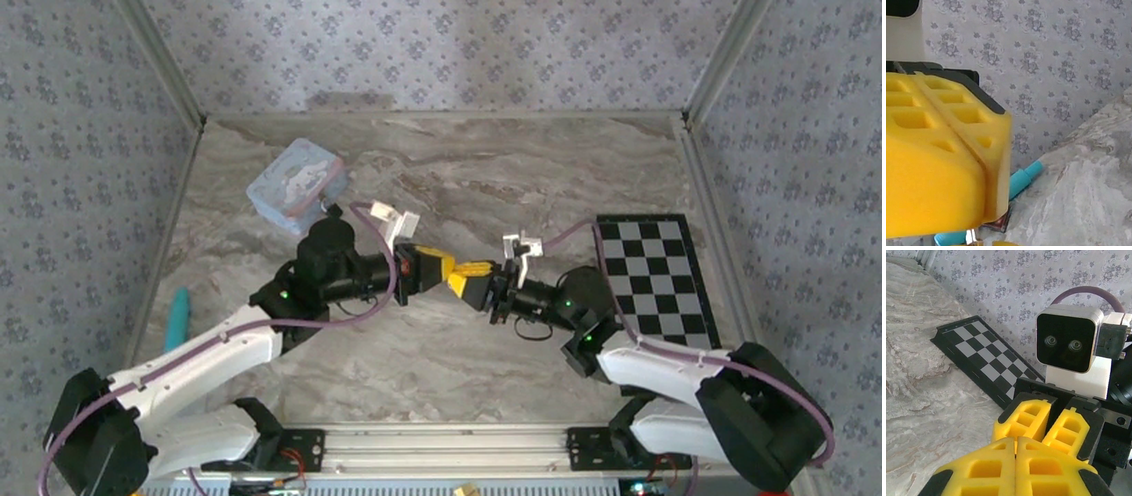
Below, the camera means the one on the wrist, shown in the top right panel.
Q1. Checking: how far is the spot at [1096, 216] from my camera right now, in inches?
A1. roughly 18.1 in

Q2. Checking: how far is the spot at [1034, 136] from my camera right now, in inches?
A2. roughly 28.6 in

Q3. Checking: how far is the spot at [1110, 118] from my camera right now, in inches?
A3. roughly 26.5 in

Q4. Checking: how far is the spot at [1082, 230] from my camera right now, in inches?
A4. roughly 17.8 in

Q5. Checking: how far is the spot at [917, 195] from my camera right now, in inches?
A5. roughly 2.9 in

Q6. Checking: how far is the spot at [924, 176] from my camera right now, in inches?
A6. roughly 2.8 in

